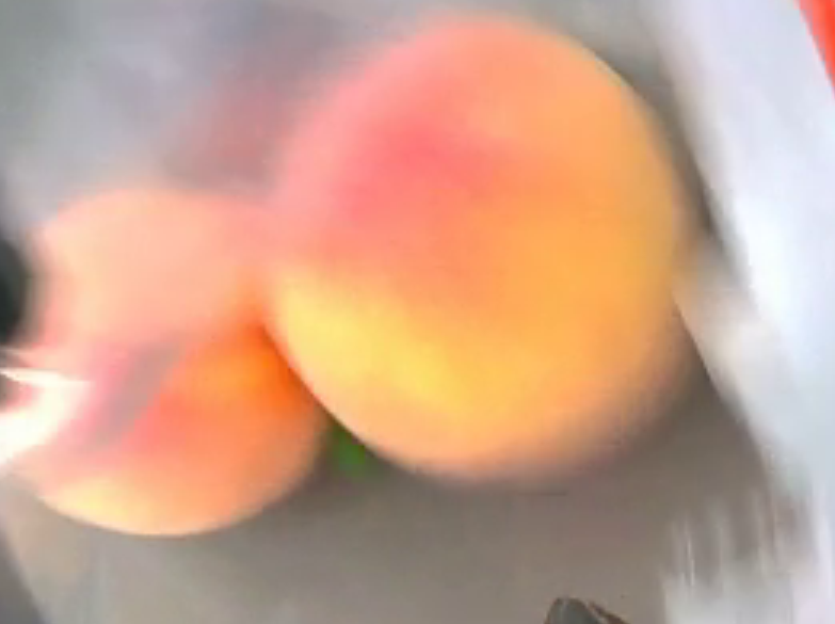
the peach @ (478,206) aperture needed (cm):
7.3
